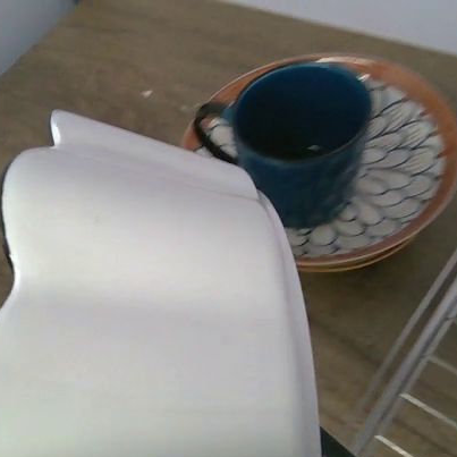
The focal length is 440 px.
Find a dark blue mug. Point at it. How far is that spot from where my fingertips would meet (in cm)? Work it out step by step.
Where the fingertips would meet: pixel (170, 431), depth ≈ 9.5 cm
Dark blue mug: pixel (297, 119), depth ≈ 32.3 cm
Ahead = object depth - fingertip depth = 32.3 - 9.5 = 22.8 cm
Right of the fingertips ≈ 9.7 cm
Down from the fingertips ≈ -14.6 cm
Straight-line distance = √(ahead² + right² + down²) = √(22.8² + 9.7² + (-14.6)²) = 28.8 cm
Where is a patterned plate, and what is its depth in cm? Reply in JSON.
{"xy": [413, 159], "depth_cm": 33.3}
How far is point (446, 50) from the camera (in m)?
0.411
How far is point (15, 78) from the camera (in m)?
0.559
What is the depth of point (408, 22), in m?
0.412
